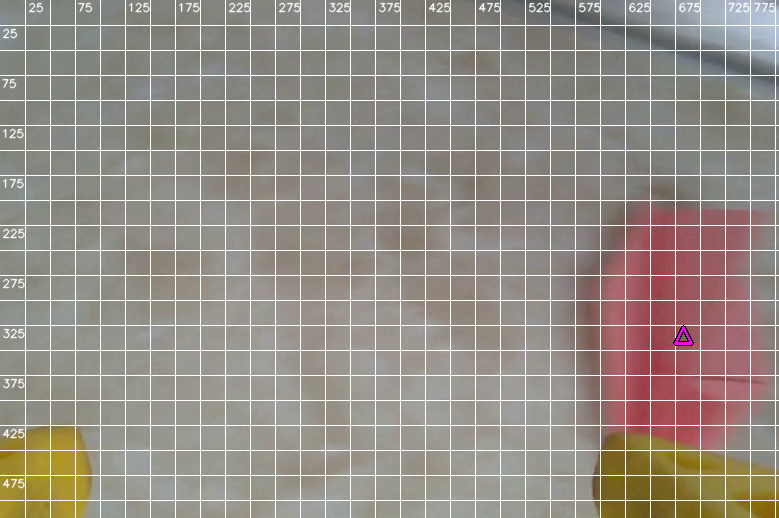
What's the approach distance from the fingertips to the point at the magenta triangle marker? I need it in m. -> about 0.22 m
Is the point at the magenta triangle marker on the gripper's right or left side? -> right
